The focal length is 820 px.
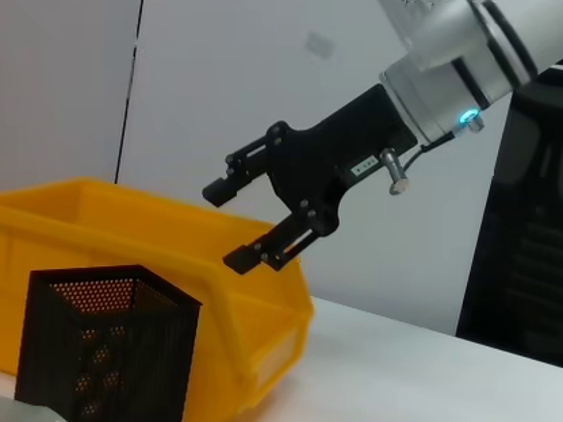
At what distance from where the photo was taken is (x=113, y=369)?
0.44 metres

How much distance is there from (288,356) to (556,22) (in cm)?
29.2

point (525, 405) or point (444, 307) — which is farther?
point (444, 307)

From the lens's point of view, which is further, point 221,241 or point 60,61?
point 60,61

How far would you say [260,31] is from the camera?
2.809 feet

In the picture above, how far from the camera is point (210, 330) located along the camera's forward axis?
51.4cm

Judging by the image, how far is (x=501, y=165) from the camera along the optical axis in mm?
1763

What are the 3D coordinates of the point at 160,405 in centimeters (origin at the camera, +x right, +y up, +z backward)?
(-6.7, -10.8, -46.5)

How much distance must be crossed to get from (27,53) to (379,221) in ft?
1.26

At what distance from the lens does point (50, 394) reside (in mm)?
446

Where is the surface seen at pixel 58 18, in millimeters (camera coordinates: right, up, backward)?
(-196, 170, -736)

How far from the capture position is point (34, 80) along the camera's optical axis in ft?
2.37

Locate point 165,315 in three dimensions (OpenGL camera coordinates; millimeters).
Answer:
(-62, -57, -448)

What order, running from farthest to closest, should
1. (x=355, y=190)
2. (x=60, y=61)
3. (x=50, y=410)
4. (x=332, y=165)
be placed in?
(x=355, y=190) > (x=60, y=61) > (x=332, y=165) > (x=50, y=410)

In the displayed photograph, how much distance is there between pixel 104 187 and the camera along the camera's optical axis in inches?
26.25

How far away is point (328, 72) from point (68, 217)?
325 mm

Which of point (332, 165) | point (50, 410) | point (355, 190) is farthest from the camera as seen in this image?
point (355, 190)

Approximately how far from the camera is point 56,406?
1.451 feet

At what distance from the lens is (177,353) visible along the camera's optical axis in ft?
1.51

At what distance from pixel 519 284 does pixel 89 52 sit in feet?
3.93

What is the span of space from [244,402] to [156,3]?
499 mm

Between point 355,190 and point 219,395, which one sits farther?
point 355,190

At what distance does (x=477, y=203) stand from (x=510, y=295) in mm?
962
